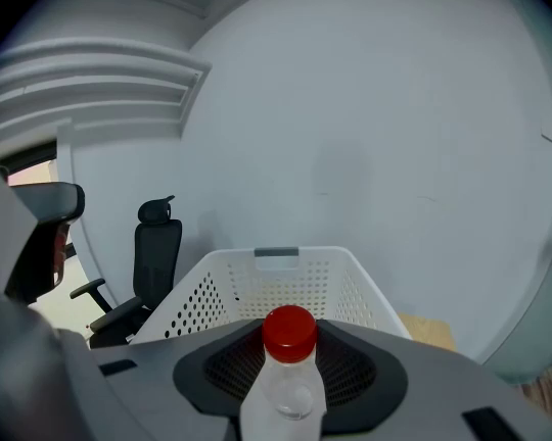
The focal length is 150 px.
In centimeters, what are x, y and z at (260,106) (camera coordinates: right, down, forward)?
(-9.5, -61.7, 76.1)

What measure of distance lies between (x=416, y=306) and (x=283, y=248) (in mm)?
798

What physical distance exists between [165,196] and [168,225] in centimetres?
62.5

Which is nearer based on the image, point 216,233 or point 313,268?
point 313,268

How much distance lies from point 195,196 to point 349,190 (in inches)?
48.82

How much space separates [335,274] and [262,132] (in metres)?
0.805

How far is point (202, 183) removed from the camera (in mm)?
1210

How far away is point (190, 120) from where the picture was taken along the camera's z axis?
3.721ft

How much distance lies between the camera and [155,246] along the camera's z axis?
779mm

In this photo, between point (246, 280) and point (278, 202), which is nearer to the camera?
point (246, 280)

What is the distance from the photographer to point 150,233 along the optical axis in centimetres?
82.0

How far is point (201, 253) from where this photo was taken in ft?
5.038

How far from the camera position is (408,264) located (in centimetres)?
52.0

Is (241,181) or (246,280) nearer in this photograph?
(246,280)

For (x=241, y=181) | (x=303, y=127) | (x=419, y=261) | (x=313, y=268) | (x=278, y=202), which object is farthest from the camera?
(x=241, y=181)

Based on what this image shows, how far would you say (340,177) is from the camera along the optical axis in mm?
629

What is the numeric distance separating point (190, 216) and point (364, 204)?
150.1 centimetres

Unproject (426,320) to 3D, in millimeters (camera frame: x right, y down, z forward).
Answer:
(408, 260, 252)

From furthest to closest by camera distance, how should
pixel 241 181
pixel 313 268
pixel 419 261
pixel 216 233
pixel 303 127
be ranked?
1. pixel 216 233
2. pixel 241 181
3. pixel 303 127
4. pixel 419 261
5. pixel 313 268

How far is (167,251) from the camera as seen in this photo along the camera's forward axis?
74.5cm

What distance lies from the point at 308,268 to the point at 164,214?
35.16 inches

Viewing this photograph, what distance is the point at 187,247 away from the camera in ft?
5.352

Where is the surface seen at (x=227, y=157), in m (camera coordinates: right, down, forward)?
(-0.319, -0.413, 0.987)
